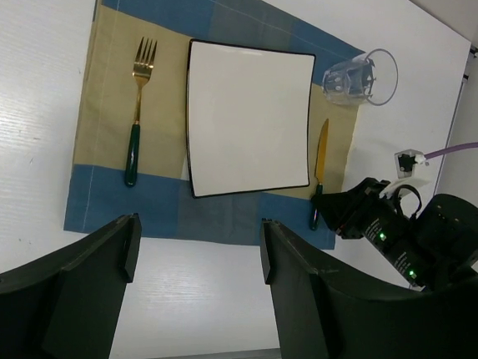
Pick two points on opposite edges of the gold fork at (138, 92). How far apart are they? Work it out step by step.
True size: about 18.9 cm
Opposite edges: (125, 183), (147, 39)
Size in the image = sqrt((147 - 125)^2 + (183 - 39)^2) = 146 px
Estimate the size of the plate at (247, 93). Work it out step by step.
True size: about 21.3 cm
Opposite edges: (245, 191), (252, 48)
Size in the image = sqrt((252 - 245)^2 + (191 - 48)^2) = 143 px
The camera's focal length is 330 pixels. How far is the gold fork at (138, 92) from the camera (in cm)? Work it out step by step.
Distance = focal length * true size / size in the image = 330 * 18.9 / 146 = 42.7 cm
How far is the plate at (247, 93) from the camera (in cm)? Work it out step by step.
Distance = focal length * true size / size in the image = 330 * 21.3 / 143 = 49.2 cm
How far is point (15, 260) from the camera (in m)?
0.398
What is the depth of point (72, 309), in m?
0.087
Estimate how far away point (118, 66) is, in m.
0.412
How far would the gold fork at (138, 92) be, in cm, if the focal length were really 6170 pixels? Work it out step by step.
Distance = focal length * true size / size in the image = 6170 * 18.9 / 146 = 798.7 cm
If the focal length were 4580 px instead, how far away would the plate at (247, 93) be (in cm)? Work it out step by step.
Distance = focal length * true size / size in the image = 4580 * 21.3 / 143 = 682.2 cm
